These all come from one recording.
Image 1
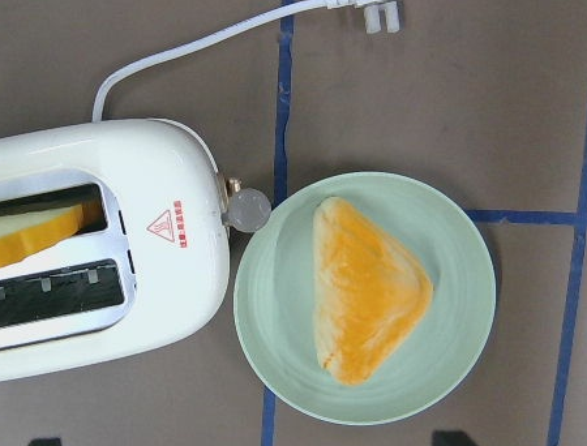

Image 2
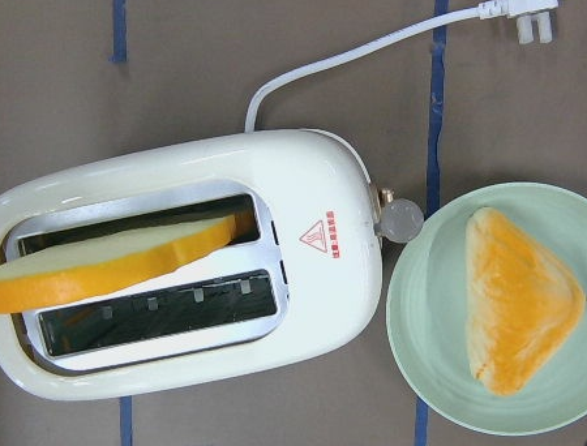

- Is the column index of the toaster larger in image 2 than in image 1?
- yes
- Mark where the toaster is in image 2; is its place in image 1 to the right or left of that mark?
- left
